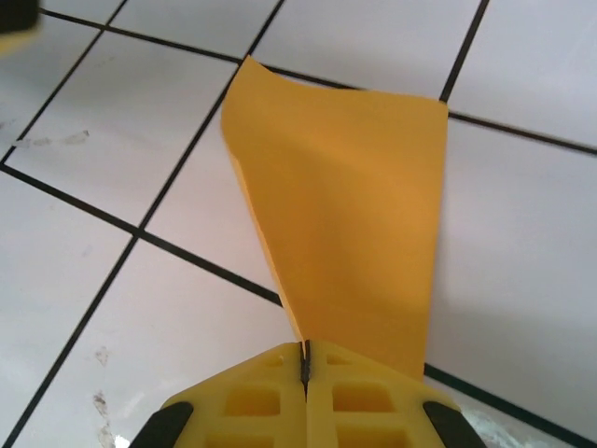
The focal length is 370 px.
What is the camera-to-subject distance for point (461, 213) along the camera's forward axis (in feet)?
0.457

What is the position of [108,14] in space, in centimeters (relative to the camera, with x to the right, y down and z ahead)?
(-11.6, -13.0, 22.3)

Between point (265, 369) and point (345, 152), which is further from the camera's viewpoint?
point (345, 152)

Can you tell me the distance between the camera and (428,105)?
0.158 m

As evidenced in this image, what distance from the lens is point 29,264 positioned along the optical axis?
169mm

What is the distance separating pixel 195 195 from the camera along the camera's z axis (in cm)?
16.5

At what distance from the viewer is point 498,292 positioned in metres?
0.127

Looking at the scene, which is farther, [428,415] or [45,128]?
[45,128]

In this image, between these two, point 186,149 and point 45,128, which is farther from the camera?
point 45,128

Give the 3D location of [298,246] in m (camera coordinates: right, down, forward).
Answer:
(0.000, 0.007, 0.145)

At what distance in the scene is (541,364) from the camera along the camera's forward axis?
4.62 inches

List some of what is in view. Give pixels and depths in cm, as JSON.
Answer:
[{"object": "paper", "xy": [354, 205], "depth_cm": 14.6}]

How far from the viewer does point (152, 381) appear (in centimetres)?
13.9

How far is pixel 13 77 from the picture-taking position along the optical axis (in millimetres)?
219

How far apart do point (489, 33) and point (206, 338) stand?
0.592 feet

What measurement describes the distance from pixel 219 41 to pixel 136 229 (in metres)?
0.110
